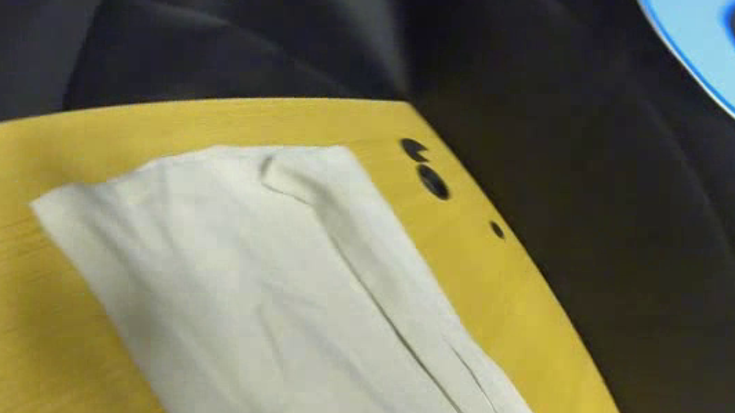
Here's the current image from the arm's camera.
- Identify the one closer to the camera: the spot at pixel (370,36) or the spot at pixel (409,162). Answer in a sentence.
- Between the spot at pixel (370,36) and the spot at pixel (409,162), the lens is nearest to the spot at pixel (409,162).
- Which object lies further away from the lens, the spot at pixel (600,333) or the spot at pixel (412,408)? Answer in a sentence.
- For the spot at pixel (600,333) versus the spot at pixel (412,408), the deeper object is the spot at pixel (600,333).
- Tell me the distance between the camera and the spot at pixel (487,104). Measure in metres. Answer in a sentence.
- The camera sees the spot at pixel (487,104) at a depth of 0.586m.
- How far off is the spot at pixel (487,104) from the spot at pixel (370,36) in metres? Answer in a sentence.
- As the crow flies, the spot at pixel (370,36) to the spot at pixel (487,104) is 0.201m.
- From this vantage point, how far off is the spot at pixel (592,294) in metres? Answer in a sentence.
- Along the camera's viewing axis, the spot at pixel (592,294) is 0.564m out.
- depth of the spot at pixel (147,61)
Measure in metres. Answer in a sentence.
- The spot at pixel (147,61) lies at roughly 0.573m from the camera.
- Roughly how far is the spot at pixel (412,408) from the spot at pixel (592,294) in the actual scene in metres? Answer in a sentence.
- A straight line from the spot at pixel (412,408) to the spot at pixel (592,294) would be 0.422m long.
